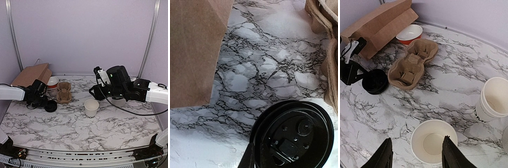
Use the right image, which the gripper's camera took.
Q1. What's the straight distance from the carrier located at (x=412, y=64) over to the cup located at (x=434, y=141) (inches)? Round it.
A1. 10

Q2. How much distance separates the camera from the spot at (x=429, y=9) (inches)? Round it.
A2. 21

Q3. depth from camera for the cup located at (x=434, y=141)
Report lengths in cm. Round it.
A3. 30

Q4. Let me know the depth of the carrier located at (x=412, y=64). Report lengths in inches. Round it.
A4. 15

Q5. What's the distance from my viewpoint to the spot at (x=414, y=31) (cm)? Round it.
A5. 50

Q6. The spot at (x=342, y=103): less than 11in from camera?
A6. no

